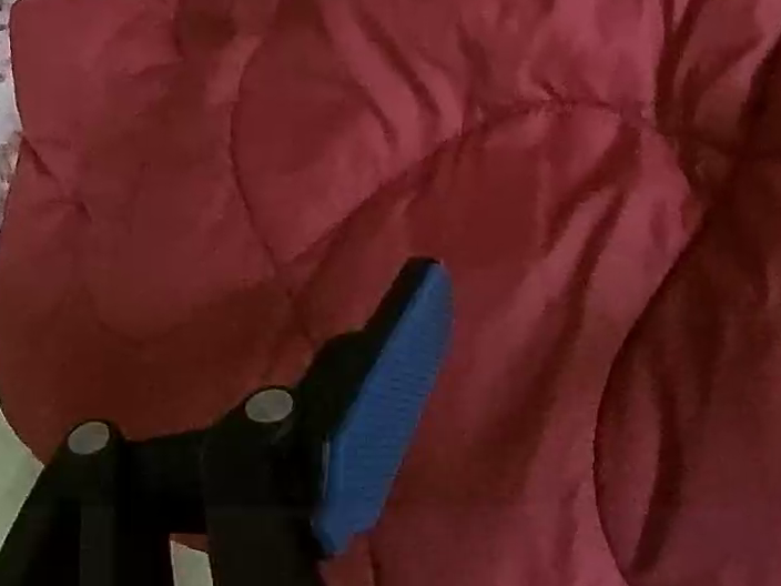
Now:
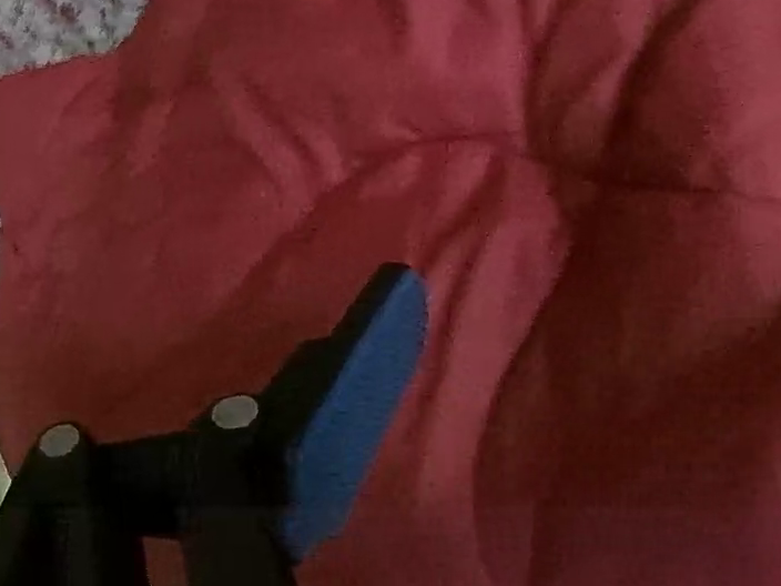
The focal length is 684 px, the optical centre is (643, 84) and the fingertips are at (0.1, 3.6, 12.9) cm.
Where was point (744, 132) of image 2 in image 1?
out of view
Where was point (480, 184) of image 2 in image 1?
[610, 150]
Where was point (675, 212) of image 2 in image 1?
out of view
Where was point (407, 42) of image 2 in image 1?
[554, 4]
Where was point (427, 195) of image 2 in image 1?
[557, 154]
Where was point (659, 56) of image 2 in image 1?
out of view
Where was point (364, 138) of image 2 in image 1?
[497, 91]
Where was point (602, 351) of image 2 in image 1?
[747, 304]
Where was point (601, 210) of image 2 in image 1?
[739, 181]
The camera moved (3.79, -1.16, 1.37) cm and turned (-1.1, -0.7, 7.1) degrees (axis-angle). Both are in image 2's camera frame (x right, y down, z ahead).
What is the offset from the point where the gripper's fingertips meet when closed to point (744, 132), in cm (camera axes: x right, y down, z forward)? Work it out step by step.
In image 1: out of view, so can't triangulate
Depth by eye ≈ 15.2 cm
Right of the camera = (x − centre x) × depth / focal length = (744 − 643) × 15.2 / 684 = 2.2 cm
Down from the camera = (y − centre y) × depth / focal length = (132 − 84) × 15.2 / 684 = 1.1 cm
From the fingertips = (right, down, depth) − fingertips = (2.2, 1.1, 15.2) − (0.1, 3.6, 12.9) = (2.1, -2.5, 2.3) cm
Is that point where the fingertips would close? no
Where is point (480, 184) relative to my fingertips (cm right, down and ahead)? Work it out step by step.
In image 1: (610, 150)
Lens distortion: small
Corrected for the turn = (610, 150) rotated by (1.1, 0.7, -7.1) degrees = (626, 140)
Parallax in x = 626 − 480 = 146 px
Pixels from centre = 626 − 643 = -17 px
Depth = (focal length × move right − pixels from centre × move ahead) / parallax = (684 × 3.79 − (-17) × 1.37) / 146 = (2592.36 − (-23.29)) / 146 = 2615.65 / 146 = 17.9 cm
Right of the camera ≈ -4.4 cm
Down from the camera ≈ 2.7 cm
From the fingertips = (right, down, depth) − fingertips = (-4.4, 2.7, 17.9) − (0.1, 3.6, 12.9) = (-4.5, -0.9, 5.0) cm
Is that point where the fingertips would close? no
